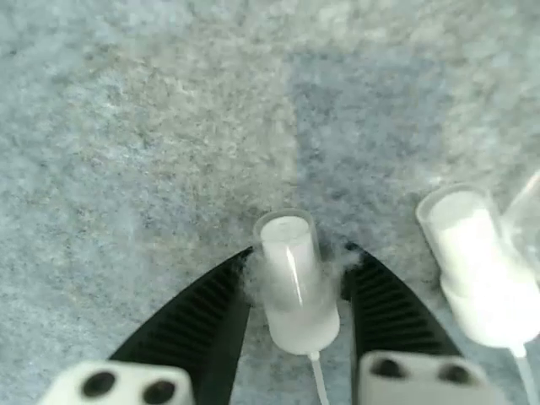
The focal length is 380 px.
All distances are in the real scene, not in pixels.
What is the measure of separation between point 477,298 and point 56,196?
129 mm

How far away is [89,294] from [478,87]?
0.145 m

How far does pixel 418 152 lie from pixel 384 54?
1.06 inches

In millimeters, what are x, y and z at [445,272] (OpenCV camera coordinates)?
(48, 19, 104)

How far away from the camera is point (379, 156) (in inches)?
4.00

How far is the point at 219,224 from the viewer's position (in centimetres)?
12.1

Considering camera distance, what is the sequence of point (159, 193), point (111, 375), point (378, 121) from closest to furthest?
point (111, 375)
point (378, 121)
point (159, 193)

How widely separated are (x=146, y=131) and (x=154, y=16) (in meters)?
0.030

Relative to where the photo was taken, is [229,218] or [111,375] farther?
[229,218]

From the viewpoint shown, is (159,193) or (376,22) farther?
(159,193)

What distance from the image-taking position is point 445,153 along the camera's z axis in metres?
0.099

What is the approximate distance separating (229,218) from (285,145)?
31mm

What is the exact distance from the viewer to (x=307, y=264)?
10.3 cm

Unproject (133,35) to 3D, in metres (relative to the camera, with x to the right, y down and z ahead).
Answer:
(-0.034, -0.041, 0.094)

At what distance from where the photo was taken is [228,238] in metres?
0.123

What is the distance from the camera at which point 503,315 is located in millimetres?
99

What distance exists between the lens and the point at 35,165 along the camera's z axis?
0.390ft

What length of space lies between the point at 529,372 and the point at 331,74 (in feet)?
0.417

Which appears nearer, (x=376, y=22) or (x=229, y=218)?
(x=376, y=22)

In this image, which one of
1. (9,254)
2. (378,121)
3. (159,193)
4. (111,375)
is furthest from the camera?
(9,254)

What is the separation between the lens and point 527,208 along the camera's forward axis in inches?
4.09

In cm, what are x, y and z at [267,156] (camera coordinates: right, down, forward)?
(-0.1, -1.3, 10.6)

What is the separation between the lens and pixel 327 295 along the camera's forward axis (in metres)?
0.109
